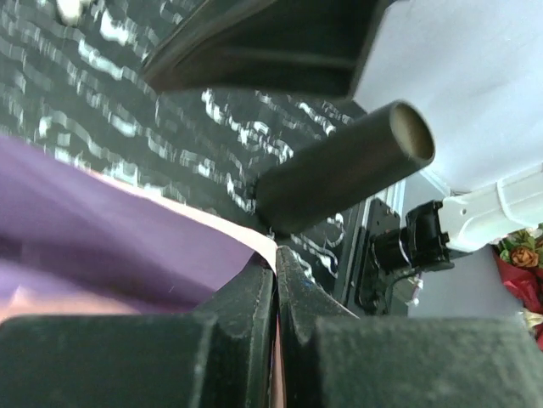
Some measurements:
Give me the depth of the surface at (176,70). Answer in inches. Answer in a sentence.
It's about 5in away.
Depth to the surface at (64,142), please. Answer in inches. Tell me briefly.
Maybe 14in.
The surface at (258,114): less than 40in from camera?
Yes.
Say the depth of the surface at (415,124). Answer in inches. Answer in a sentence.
The surface at (415,124) sits about 14in away.
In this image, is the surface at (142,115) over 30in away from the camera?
No.
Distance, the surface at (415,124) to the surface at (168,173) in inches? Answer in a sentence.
My estimate is 11in.
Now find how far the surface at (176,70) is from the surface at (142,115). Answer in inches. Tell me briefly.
Best guess: 13in.
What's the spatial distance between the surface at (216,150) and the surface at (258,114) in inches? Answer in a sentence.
It comes to 4in.
